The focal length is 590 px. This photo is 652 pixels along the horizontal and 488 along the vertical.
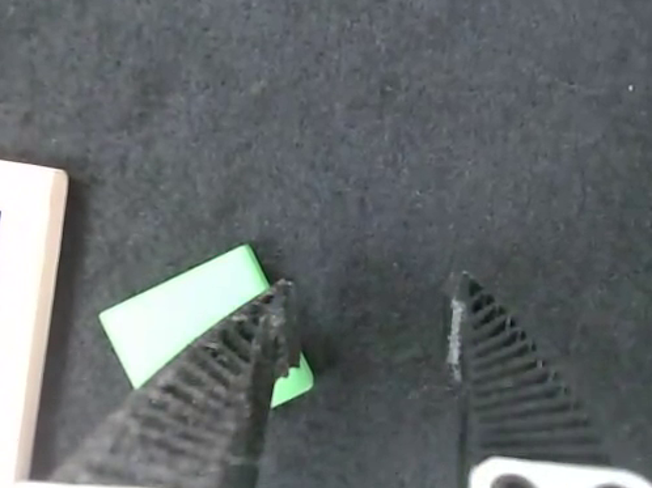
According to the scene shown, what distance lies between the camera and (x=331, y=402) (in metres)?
0.144

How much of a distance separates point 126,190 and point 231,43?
0.137 ft

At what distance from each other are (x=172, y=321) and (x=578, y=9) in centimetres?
11.9

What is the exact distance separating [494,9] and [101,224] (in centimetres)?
10.5

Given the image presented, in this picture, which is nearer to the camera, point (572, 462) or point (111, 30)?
point (572, 462)

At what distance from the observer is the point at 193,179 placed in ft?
0.458

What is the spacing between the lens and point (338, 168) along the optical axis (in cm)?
14.0

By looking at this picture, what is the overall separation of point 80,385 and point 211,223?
0.159 ft

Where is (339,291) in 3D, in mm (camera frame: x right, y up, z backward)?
(3, -11, -142)

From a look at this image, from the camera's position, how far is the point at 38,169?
131 mm

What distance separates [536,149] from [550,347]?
0.048 meters

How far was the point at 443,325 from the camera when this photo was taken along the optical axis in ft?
0.471

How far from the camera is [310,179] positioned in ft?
0.459

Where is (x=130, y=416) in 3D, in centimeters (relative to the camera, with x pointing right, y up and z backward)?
(-2.8, -2.5, -8.8)

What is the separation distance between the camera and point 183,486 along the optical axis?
3.03 inches

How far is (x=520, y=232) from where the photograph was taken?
0.143 meters

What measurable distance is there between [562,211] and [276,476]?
0.094 metres

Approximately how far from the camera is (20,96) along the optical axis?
137mm

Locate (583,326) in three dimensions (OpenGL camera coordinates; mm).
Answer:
(63, -20, -145)

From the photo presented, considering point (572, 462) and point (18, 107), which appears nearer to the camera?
point (572, 462)

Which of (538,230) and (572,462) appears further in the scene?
(538,230)
